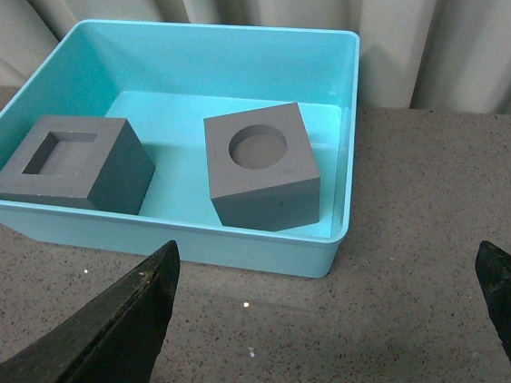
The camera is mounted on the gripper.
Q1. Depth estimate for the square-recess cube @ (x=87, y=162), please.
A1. about 31.0 cm

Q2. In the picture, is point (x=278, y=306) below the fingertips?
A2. yes

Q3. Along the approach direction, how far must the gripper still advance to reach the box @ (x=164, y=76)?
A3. about 37.6 cm

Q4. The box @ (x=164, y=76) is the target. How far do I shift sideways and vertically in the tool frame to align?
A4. left: 16.9 cm, down: 5.6 cm

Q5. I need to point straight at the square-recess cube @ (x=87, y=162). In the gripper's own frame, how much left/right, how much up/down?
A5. left: 18.4 cm, down: 8.1 cm

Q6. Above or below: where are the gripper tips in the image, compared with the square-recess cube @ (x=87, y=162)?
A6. below

